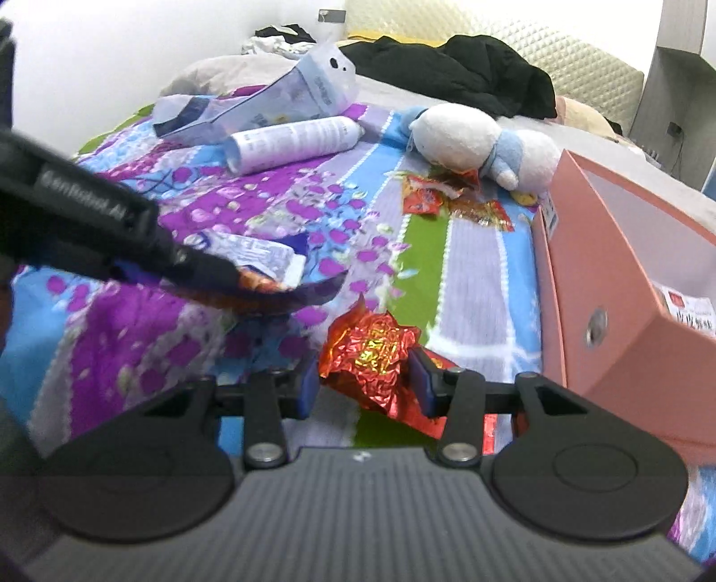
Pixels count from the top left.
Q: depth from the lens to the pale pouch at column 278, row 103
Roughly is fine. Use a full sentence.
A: Relative to the camera, the pale pouch at column 278, row 103 sits at a depth of 39 cm.
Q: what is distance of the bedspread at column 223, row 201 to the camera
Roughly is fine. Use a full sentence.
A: The image puts the bedspread at column 223, row 201 at a depth of 33 cm.
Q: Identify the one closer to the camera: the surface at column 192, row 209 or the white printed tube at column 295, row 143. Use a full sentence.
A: Of the white printed tube at column 295, row 143 and the surface at column 192, row 209, the one nearer the lens is the surface at column 192, row 209.
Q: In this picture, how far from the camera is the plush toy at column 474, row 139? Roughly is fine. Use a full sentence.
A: From where the picture was taken, the plush toy at column 474, row 139 is about 41 cm away.
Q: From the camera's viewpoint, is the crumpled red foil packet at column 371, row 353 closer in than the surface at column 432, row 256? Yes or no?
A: yes
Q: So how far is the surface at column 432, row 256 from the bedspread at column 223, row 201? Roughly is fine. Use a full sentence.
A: The surface at column 432, row 256 and the bedspread at column 223, row 201 sit about 22 cm from each other.
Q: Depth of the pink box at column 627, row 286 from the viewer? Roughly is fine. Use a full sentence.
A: The image puts the pink box at column 627, row 286 at a depth of 14 cm.
